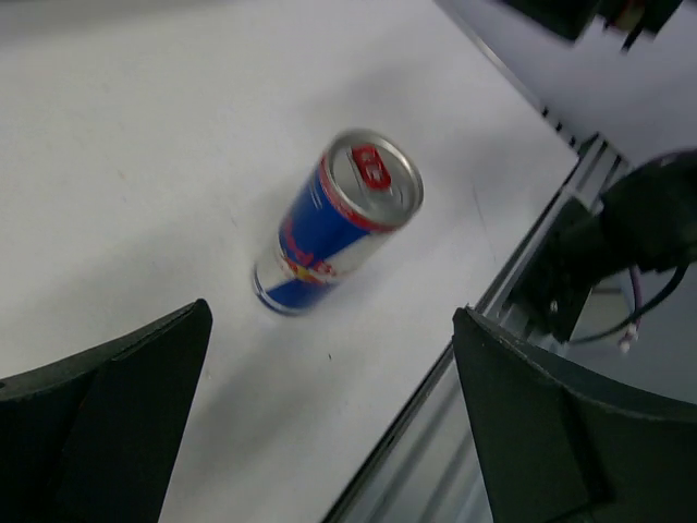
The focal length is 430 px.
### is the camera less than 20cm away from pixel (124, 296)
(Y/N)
N

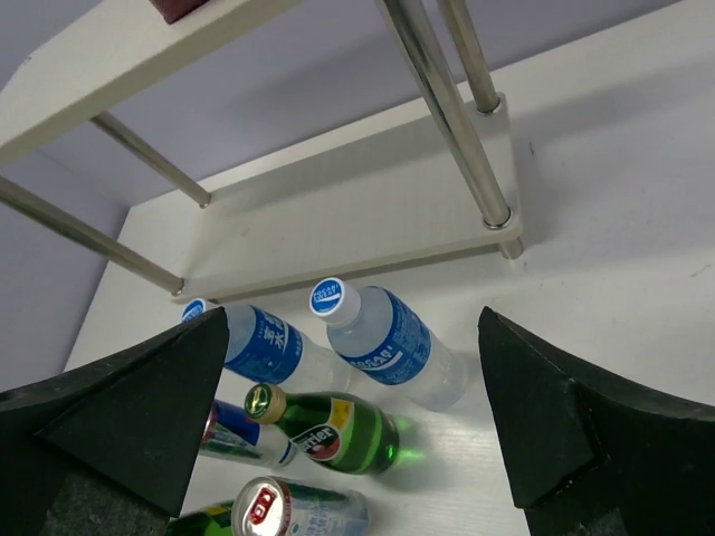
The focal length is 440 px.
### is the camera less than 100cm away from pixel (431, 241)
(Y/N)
Y

